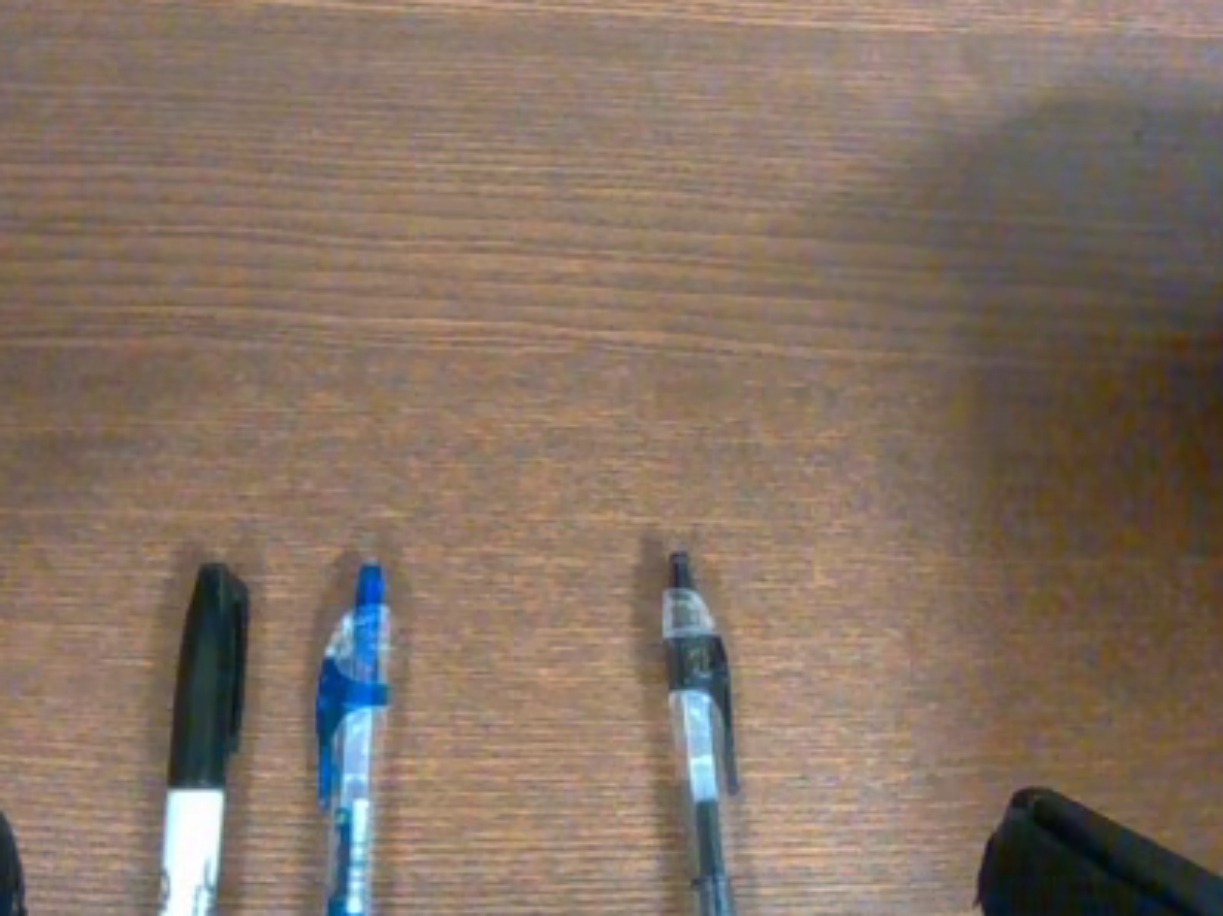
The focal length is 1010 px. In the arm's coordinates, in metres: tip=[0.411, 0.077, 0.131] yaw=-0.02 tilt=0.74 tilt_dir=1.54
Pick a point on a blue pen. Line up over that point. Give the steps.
Blue pen: pixel (351, 694)
Going straight down, the gripper lands at: (500, 813)
Error right in the picture ≈ -0.034 m
Error up in the picture ≈ 0.026 m
Picture right, in the arm's axes = (cos(yaw), sin(yaw)) = (cos(-0.02), sin(-0.02)) = (1.000, -0.020)
Picture up, in the arm's axes = (-sin(yaw), cos(yaw)) = (0.020, 1.000)
Move = error right × picture right + error up × picture up = -0.034 × (1.000, -0.020) + 0.026 × (0.020, 1.000) = (-0.033, 0.027) m
Target = tip + move = (0.411, 0.077) + (-0.033, 0.027) = (0.378, 0.104) m
Distance to move = √((-0.033)² + 0.027²) = 0.043 m
Already lined up (within 0.02 m)? 0.043 ≥ 0.02, so no
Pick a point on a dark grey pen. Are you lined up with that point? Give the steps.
Dark grey pen: pixel (695, 657)
Going straight down, the gripper lands at: (500, 813)
Error right in the picture ≈ 0.044 m
Error up in the picture ≈ 0.036 m
Picture right, in the arm's axes = (cos(yaw), sin(yaw)) = (cos(-0.02), sin(-0.02)) = (1.000, -0.020)
Picture up, in the arm's axes = (-sin(yaw), cos(yaw)) = (0.020, 1.000)
Move = error right × picture right + error up × picture up = 0.044 × (1.000, -0.020) + 0.036 × (0.020, 1.000) = (0.045, 0.035) m
Target = tip + move = (0.411, 0.077) + (0.045, 0.035) = (0.456, 0.112) m
Distance to move = √(0.045² + 0.035²) = 0.057 m
Lined up (within 0.02 m)? 0.057 ≥ 0.02, so no
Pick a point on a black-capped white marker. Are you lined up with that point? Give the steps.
Black-capped white marker: pixel (208, 707)
Going straight down, the gripper lands at: (500, 813)
Error right in the picture ≈ -0.065 m
Error up in the picture ≈ 0.023 m
Picture right, in the arm's axes = (cos(yaw), sin(yaw)) = (cos(-0.02), sin(-0.02)) = (1.000, -0.020)
Picture up, in the arm's axes = (-sin(yaw), cos(yaw)) = (0.020, 1.000)
Move = error right × picture right + error up × picture up = -0.065 × (1.000, -0.020) + 0.023 × (0.020, 1.000) = (-0.065, 0.024) m
Target = tip + move = (0.411, 0.077) + (-0.065, 0.024) = (0.346, 0.101) m
Distance to move = √((-0.065)² + 0.024²) = 0.069 m
Lined up (within 0.02 m)? 0.069 ≥ 0.02, so no
